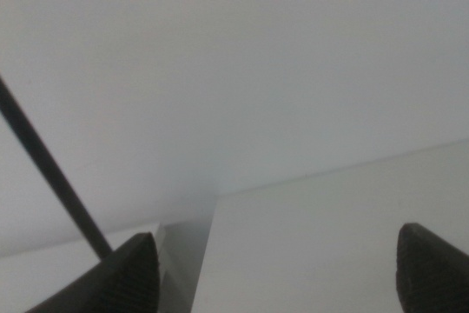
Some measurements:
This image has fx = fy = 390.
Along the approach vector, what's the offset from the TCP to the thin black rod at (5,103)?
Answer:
11.1in
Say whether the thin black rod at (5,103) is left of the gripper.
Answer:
yep
